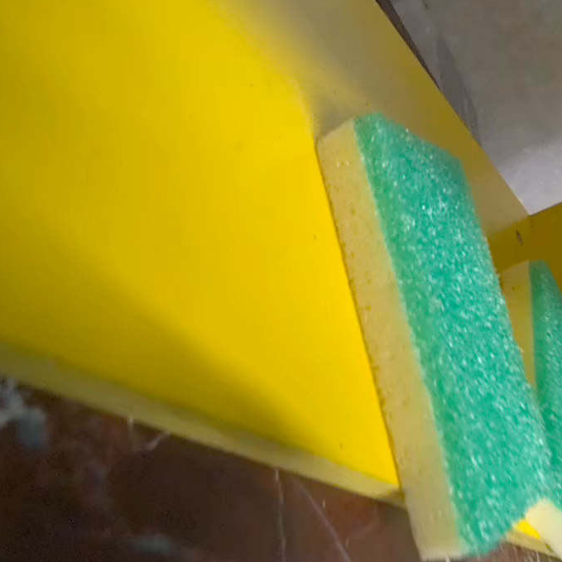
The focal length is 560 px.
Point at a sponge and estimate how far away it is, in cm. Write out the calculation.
Position in the image: (458, 399)
Endpoints: (386, 119), (494, 546)
Apparent size = sqrt((494 - 386)^2 + (546 - 119)^2) = 440 px
Actual size ≈ 11.7 cm
Depth = focal length * actual size / apparent size = 560 * 11.7 / 440 = 14.9 cm
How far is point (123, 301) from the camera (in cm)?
9.9
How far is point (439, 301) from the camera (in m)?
0.161
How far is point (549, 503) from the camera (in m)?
0.196
